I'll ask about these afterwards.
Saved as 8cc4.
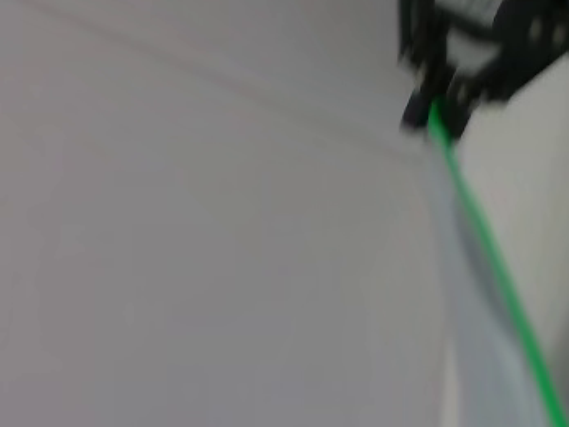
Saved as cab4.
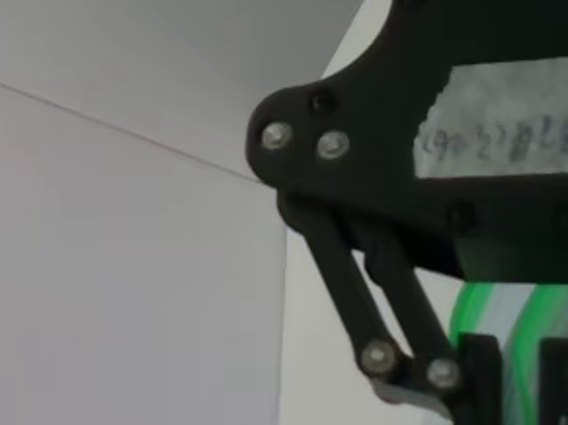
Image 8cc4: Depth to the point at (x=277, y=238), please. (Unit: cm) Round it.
About 67 centimeters.
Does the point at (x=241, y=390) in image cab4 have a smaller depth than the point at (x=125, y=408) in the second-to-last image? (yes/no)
No.
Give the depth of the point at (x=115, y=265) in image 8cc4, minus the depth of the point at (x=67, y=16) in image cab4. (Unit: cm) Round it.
-19 centimeters.
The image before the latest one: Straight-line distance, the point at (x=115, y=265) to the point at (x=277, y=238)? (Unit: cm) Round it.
About 12 centimeters.
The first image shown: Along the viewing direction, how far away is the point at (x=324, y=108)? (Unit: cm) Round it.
About 77 centimeters.
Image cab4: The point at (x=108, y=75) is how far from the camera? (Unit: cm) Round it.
About 79 centimeters.
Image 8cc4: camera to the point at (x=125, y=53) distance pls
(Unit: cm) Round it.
About 73 centimeters.
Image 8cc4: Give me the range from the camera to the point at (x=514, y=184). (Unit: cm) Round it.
About 67 centimeters.
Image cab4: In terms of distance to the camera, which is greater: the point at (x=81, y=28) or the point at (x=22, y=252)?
The point at (x=81, y=28).
